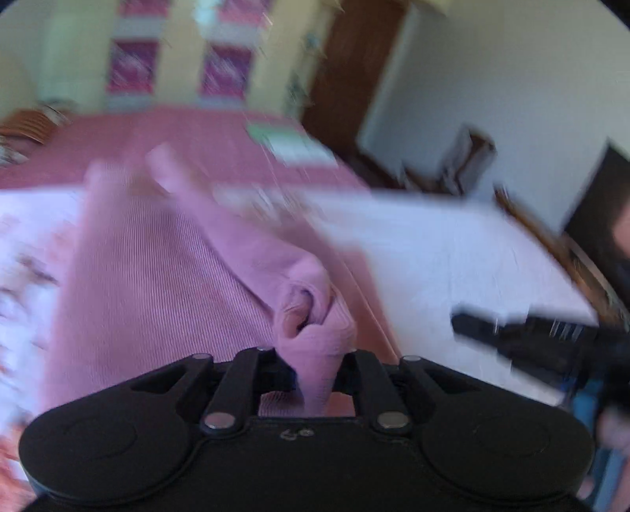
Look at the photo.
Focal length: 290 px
Q: Does the white sheet @ (452, 252) sit beyond the 0.23 meters mark from the camera? Answer yes or no.
A: Yes.
Q: Compared with the point at (189, 102), is the point at (382, 66) closer to the camera? Answer yes or no.
A: No.
Q: Can you tell me whether the point at (404, 52) or the point at (327, 214) is closer to the camera?
A: Should be the point at (327, 214).
Q: So how far away from us is the point at (68, 157) in this picture?
A: Somewhere near 0.84 meters.
Q: What depth does the camera see the point at (177, 99) at?
A: The point at (177, 99) sits about 1.78 meters away.
Q: Please give distance of the white sheet @ (452, 252) from the point at (189, 102).
A: Somewhere around 2.20 meters.
